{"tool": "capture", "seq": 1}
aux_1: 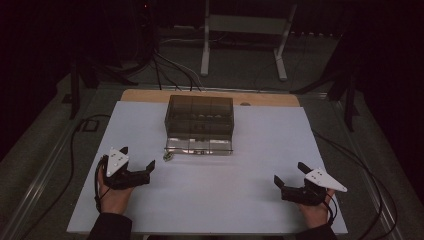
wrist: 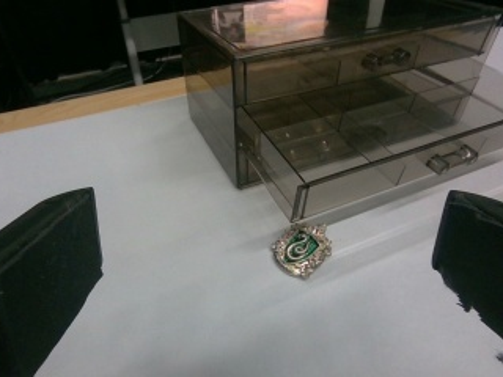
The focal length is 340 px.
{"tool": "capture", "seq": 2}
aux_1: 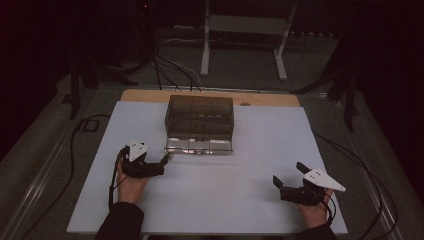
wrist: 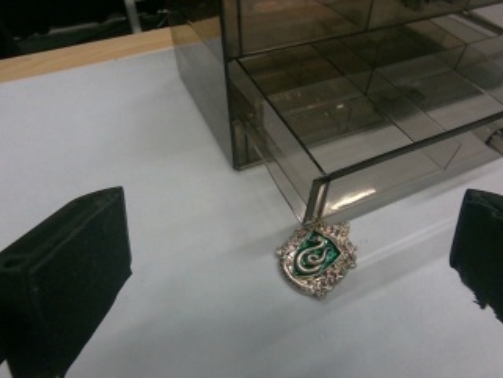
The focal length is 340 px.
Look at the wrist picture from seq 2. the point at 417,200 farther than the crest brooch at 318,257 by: 3.4 cm.
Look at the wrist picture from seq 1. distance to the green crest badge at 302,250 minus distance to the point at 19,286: 15.9 cm.
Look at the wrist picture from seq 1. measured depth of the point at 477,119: 29.3 cm.
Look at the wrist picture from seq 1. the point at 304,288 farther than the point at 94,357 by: 3.4 cm.
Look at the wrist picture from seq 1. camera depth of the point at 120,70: 200.0 cm.
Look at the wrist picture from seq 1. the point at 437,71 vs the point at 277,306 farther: The point at 437,71.
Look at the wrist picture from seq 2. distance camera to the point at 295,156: 14.2 cm.
